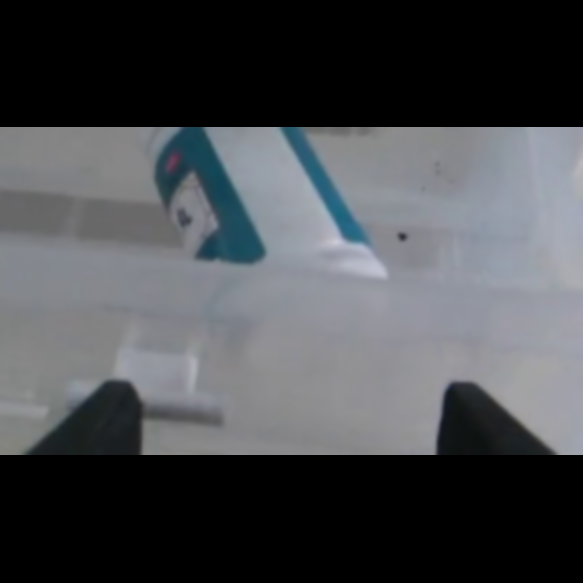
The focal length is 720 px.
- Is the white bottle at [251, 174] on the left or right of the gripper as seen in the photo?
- left
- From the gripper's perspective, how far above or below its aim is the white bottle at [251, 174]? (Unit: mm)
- 23 mm up
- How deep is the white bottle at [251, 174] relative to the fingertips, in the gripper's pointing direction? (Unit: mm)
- 76 mm
